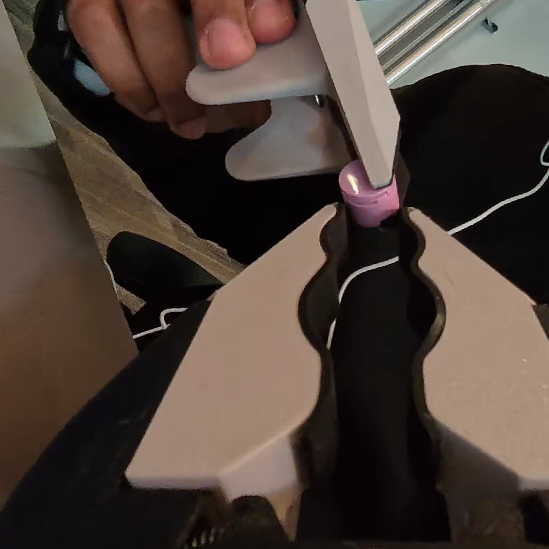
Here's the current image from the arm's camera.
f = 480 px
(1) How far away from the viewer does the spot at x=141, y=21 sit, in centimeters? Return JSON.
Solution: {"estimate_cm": 18.4}
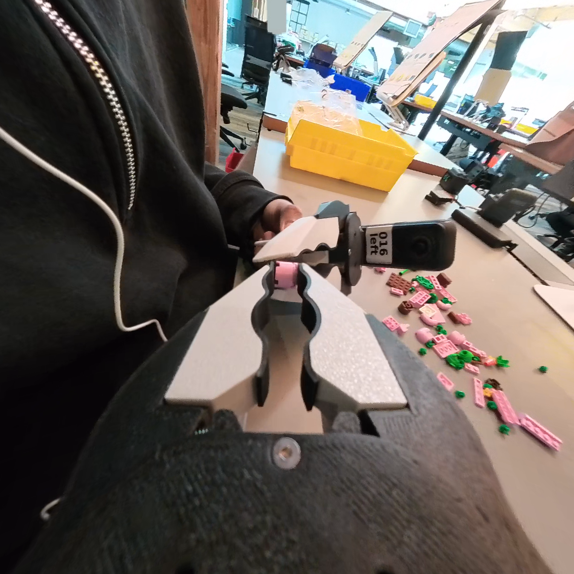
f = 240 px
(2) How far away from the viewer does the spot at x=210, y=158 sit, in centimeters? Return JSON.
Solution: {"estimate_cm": 183.1}
